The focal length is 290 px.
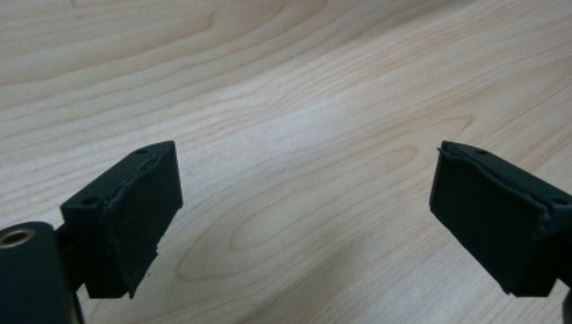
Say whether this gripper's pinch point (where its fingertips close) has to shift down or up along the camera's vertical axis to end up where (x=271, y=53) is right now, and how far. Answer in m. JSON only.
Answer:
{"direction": "up", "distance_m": 0.068}

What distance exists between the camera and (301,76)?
0.175 metres

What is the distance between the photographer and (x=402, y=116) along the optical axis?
173 millimetres

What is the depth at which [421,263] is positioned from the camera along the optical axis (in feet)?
0.438

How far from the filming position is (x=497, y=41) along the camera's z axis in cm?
22.1

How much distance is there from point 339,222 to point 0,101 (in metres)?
0.168

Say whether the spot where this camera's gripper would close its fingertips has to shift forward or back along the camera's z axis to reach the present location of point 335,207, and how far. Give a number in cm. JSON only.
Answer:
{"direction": "forward", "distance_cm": 2.8}

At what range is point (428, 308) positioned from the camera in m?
0.125

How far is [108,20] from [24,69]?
0.167 ft

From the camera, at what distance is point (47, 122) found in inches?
5.34

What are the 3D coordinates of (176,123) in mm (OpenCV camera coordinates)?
(-55, -19, 147)

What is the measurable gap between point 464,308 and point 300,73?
0.475ft

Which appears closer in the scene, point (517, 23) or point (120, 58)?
point (120, 58)

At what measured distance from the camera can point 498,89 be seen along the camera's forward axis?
0.644 feet

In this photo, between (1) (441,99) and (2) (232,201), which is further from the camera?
(1) (441,99)

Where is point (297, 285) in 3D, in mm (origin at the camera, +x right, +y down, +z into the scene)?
(5, 51, 120)

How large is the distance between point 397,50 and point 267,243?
15.5cm

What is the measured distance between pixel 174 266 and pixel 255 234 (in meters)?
0.035

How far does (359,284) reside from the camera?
0.125 meters

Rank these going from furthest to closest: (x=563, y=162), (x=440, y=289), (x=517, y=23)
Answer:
(x=517, y=23), (x=563, y=162), (x=440, y=289)

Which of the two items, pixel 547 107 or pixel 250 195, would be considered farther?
pixel 547 107

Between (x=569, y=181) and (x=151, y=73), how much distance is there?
0.806 feet

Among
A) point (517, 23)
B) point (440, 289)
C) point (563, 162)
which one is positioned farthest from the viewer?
point (517, 23)

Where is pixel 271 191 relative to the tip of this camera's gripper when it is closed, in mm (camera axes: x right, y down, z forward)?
(-17, 12, 27)

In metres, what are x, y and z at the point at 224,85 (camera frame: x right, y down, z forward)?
(-0.034, -0.042, 0.162)

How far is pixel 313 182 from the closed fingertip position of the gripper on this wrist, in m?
0.033

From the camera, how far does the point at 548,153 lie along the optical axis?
0.580ft
